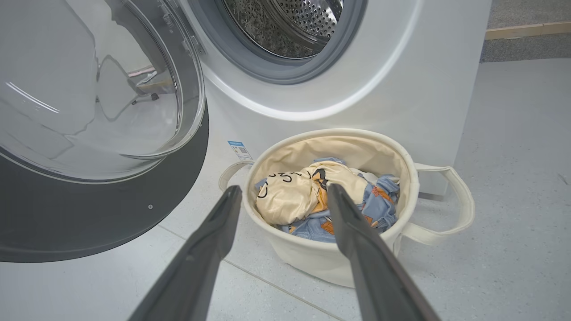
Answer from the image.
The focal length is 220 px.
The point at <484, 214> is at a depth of 0.447 m.
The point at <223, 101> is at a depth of 0.573 m.
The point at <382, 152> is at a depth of 0.406 m.
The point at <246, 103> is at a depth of 0.544 m.
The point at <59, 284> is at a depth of 0.736 m.
